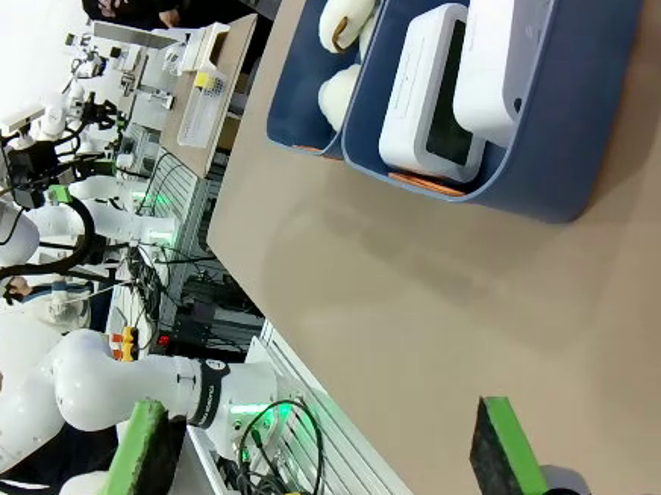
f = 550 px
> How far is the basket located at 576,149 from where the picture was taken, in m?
0.313 metres
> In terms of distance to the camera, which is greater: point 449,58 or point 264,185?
point 264,185
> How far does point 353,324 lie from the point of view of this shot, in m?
0.549 metres
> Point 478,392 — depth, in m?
0.386 metres
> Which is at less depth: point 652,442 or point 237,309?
point 652,442
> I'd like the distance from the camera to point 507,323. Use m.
0.381 metres
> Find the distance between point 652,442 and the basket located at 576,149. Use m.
0.180 metres
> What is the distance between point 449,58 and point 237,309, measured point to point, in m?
2.177 metres
